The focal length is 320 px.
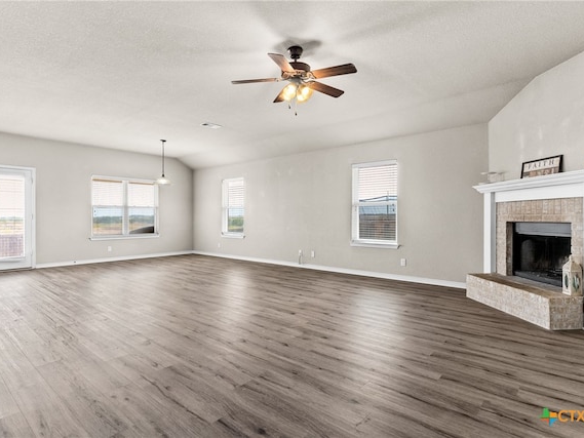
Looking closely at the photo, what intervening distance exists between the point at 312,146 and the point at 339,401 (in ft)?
19.1

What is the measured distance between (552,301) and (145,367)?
12.9ft

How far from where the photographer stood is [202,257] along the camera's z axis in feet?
30.4

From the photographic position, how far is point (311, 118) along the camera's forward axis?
19.0 ft

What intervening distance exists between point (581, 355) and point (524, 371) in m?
0.73

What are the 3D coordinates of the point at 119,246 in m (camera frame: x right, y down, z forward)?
(-4.70, 0.75, 8.74)

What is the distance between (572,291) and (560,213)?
89cm

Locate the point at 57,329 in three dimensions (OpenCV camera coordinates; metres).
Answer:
(-2.43, 1.15, 3.35)

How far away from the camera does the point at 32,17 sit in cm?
282

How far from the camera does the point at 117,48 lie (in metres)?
3.35

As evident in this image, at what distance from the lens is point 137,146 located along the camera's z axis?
26.8 ft

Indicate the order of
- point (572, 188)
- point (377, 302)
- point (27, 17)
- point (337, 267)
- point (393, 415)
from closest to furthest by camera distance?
point (393, 415) < point (27, 17) < point (572, 188) < point (377, 302) < point (337, 267)

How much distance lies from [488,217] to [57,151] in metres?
9.10

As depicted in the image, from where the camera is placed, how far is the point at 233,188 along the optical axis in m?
9.44

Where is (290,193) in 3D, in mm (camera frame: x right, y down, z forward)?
(-19, -633, 7795)

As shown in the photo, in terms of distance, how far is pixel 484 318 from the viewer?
11.9 feet

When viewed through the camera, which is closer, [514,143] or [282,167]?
[514,143]

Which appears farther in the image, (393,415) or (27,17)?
(27,17)

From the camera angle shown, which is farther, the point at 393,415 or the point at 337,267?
the point at 337,267

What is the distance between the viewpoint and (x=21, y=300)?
457 centimetres

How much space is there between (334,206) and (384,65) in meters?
3.63

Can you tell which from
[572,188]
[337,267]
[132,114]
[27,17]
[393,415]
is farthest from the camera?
[337,267]

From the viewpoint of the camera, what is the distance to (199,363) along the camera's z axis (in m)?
2.56
